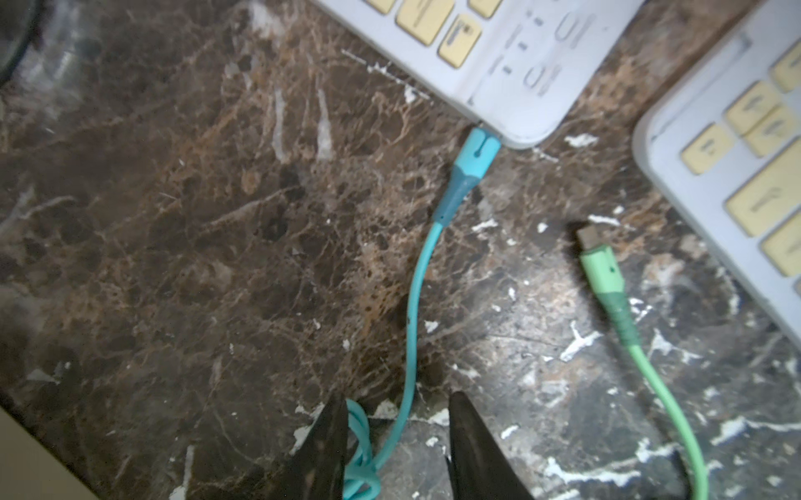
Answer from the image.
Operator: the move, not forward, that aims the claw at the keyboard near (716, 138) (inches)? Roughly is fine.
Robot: right: 4 inches; up: 3 inches
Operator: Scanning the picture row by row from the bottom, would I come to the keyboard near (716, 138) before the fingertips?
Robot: no
